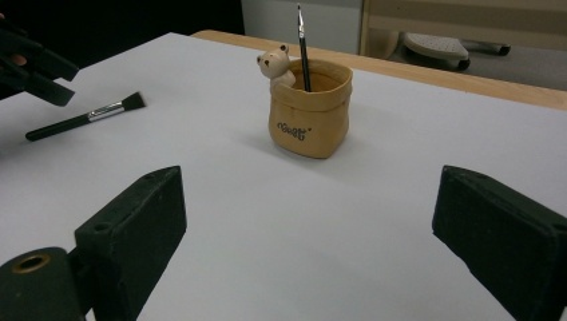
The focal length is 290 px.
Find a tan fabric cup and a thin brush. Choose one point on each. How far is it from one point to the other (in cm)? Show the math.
Tan fabric cup: pixel (308, 125), depth: about 27.0 cm
Thin brush: pixel (133, 103), depth: about 40.5 cm
Gap in the image plane: about 23.7 cm
Depth gap = 40.5 - 27.0 = 13.5 cm
Total distance = sqrt(gap in the image plane^2 + depth gap^2) = sqrt(23.7^2 + 13.5^2) = 27.3 cm
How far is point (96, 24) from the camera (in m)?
1.179
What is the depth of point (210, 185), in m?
0.282
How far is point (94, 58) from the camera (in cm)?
121.1
